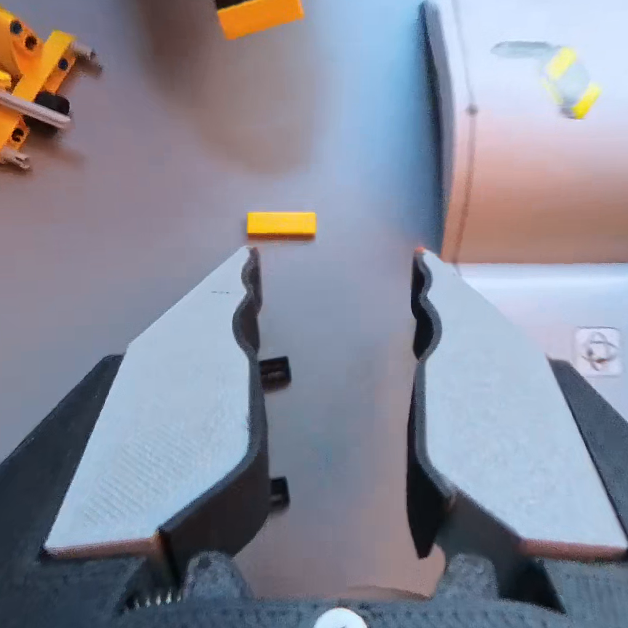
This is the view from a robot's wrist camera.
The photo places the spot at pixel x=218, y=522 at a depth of 6.9cm.
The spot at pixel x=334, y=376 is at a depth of 16.7cm.
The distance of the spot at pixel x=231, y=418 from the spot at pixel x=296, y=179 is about 12.1cm.
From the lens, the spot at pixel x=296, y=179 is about 18.2cm away.
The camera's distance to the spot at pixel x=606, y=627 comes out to 5.4cm.
